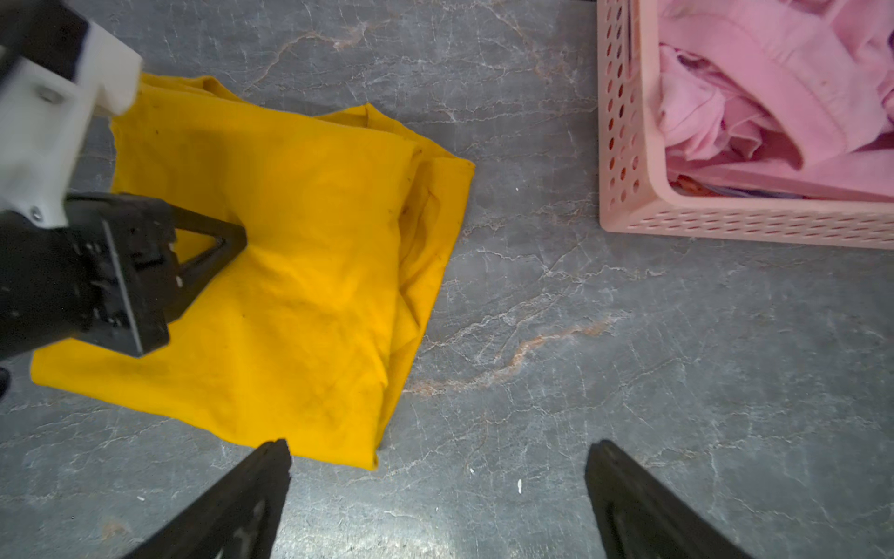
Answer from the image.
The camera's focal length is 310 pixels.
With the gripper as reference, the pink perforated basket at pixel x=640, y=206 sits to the right.
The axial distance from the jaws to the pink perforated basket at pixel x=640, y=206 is 13cm.
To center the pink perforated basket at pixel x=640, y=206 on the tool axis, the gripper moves 12cm right and 4cm up.
